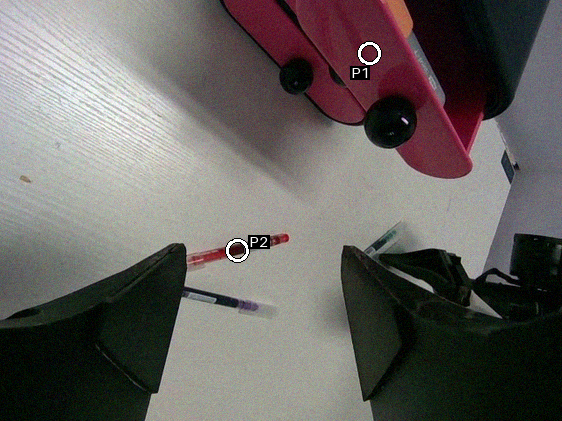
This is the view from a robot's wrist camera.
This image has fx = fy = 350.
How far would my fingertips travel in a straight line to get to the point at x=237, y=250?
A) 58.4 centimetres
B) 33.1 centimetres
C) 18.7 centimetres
C
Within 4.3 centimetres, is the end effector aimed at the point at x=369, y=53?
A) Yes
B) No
B
